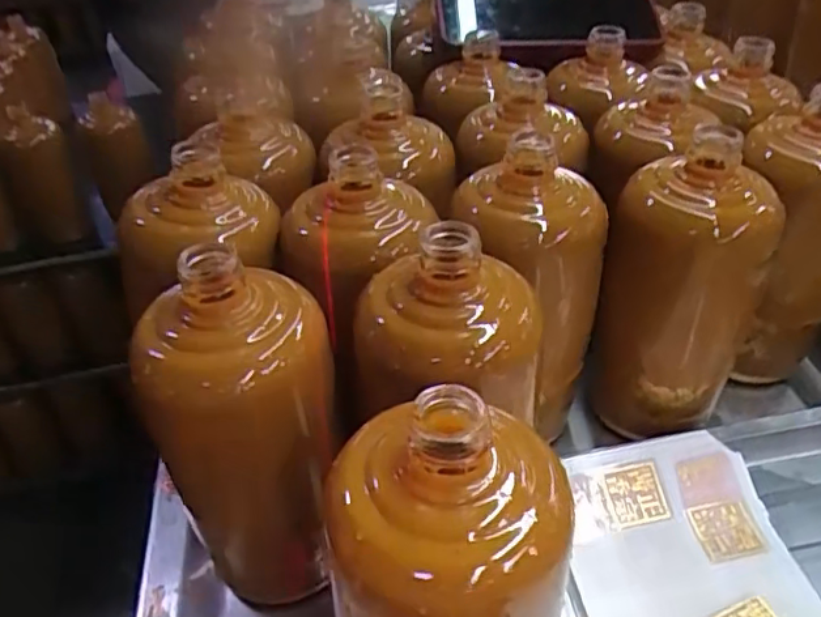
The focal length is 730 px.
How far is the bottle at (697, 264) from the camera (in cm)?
40.6
